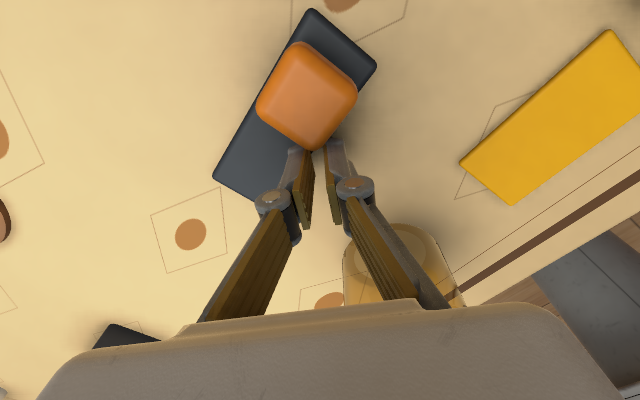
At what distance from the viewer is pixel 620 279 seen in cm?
45.9

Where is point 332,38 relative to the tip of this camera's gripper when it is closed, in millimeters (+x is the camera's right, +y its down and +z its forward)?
(8, -71, -16)

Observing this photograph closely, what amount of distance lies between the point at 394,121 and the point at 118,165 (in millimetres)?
200

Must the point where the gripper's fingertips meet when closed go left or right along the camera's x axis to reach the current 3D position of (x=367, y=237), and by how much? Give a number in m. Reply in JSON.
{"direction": "right", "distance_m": 0.017}

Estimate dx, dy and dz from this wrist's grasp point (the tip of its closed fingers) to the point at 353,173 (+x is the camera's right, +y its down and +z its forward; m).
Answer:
(0.018, 0.004, -0.025)

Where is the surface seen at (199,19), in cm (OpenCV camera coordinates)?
(-6.7, -10.0, 15.7)

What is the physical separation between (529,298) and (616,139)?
1660 mm

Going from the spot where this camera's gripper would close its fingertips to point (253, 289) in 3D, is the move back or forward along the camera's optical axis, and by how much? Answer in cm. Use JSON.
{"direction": "back", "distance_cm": 7.3}

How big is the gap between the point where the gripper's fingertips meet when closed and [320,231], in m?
0.080

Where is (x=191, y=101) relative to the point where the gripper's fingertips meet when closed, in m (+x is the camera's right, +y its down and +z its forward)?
(-0.082, -0.045, 0.010)

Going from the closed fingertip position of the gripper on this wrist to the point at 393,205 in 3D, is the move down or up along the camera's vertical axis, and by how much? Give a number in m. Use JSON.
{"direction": "down", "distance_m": 0.022}

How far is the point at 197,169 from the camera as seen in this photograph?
209 millimetres

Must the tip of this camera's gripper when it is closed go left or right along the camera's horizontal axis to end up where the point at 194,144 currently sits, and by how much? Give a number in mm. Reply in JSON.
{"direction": "left", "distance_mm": 87}

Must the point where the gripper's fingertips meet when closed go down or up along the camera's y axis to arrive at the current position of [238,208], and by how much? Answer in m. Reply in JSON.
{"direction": "down", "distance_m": 0.025}

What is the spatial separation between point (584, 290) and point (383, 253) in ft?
1.979

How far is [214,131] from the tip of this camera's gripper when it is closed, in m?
0.079

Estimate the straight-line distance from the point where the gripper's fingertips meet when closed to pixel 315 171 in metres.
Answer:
0.035

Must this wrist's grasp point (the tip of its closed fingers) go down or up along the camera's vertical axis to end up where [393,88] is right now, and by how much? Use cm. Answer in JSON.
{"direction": "up", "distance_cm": 5.0}

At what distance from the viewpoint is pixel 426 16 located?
0.501 feet

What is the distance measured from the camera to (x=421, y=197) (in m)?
0.216
